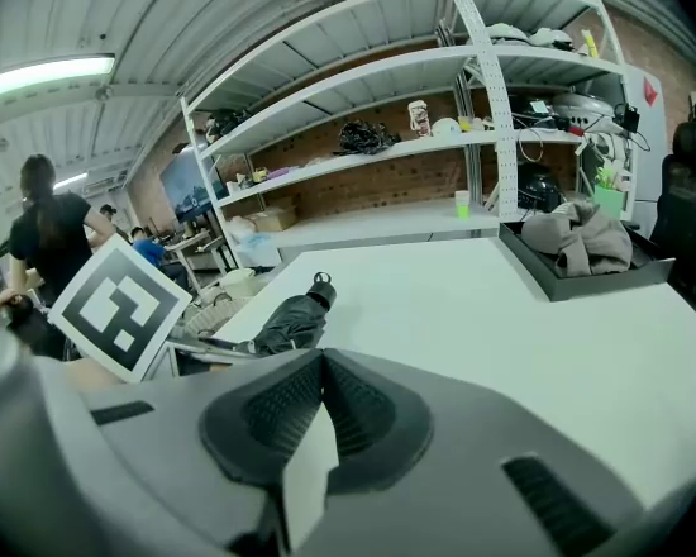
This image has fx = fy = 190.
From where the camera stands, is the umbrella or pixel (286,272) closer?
The umbrella and pixel (286,272) differ in depth, and the closer of them is the umbrella.

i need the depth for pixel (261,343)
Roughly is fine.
The depth of pixel (261,343) is 17 centimetres.

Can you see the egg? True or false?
false

